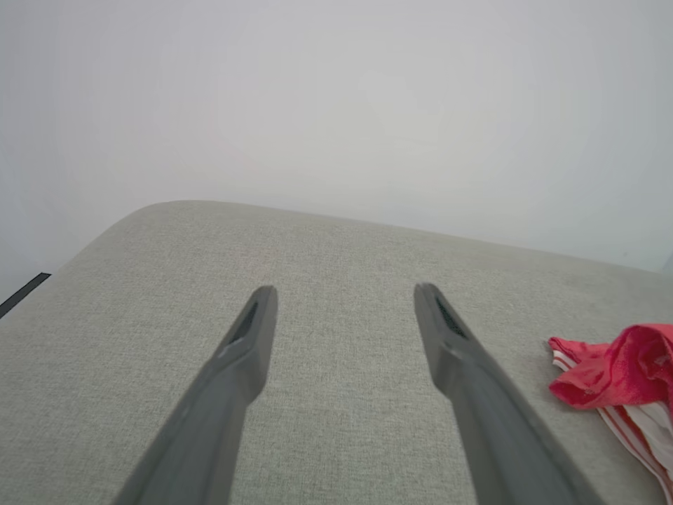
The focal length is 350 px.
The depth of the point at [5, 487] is 7.1 in.
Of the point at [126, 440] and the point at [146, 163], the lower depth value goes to the point at [126, 440].
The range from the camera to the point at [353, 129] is 23.4 in.
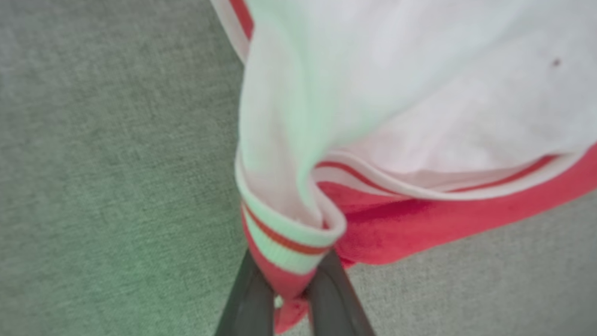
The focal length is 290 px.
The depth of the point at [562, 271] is 6.1 in.
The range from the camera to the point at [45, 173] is 3.5 in.
